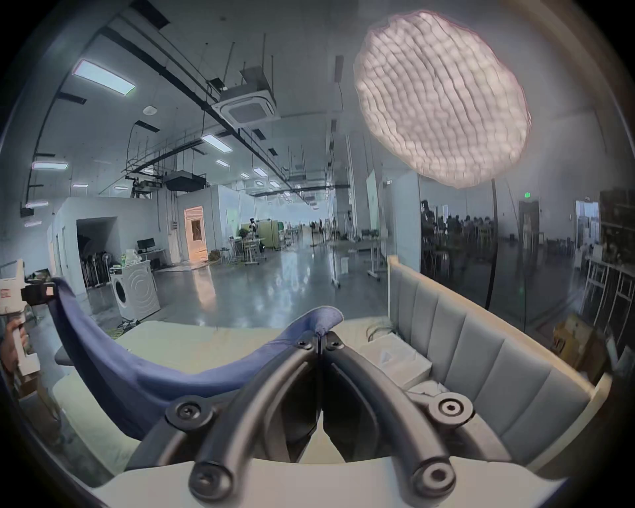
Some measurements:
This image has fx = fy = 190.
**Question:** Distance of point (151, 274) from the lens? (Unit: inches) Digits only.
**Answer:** 86.9

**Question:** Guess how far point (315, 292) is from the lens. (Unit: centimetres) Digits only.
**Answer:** 304.9

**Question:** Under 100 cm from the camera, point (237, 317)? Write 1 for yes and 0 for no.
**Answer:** 0

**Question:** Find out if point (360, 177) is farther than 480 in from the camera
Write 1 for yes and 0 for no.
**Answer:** 0

